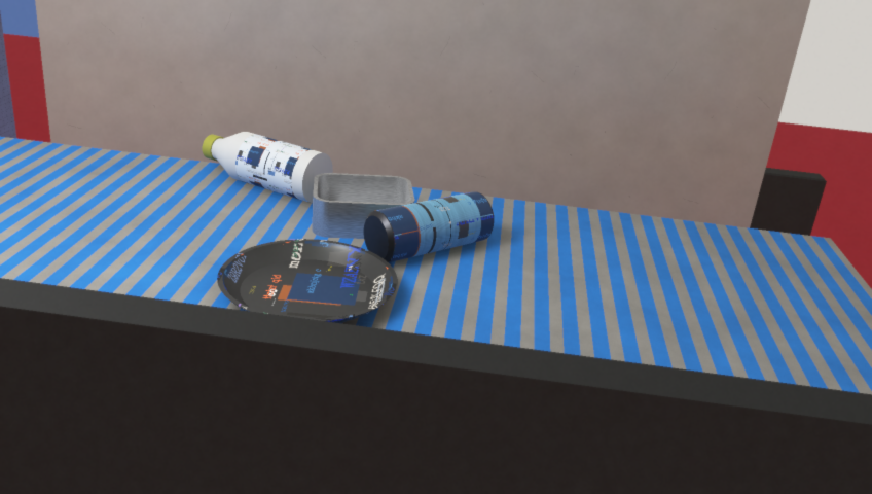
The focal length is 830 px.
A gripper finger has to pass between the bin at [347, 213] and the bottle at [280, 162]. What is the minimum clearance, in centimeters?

1.0

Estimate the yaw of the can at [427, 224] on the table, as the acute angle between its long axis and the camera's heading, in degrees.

51

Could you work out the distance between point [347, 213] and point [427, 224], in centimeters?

9.4

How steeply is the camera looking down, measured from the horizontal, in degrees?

25

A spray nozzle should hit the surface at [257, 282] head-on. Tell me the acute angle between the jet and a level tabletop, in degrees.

90

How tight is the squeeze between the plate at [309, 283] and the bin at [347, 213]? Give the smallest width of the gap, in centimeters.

4.5

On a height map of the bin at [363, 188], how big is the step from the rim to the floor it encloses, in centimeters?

3.6

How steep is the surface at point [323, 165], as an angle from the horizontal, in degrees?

90

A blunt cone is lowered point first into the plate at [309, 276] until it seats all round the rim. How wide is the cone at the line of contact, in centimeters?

15.2

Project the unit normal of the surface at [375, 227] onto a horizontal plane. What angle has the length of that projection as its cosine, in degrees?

0

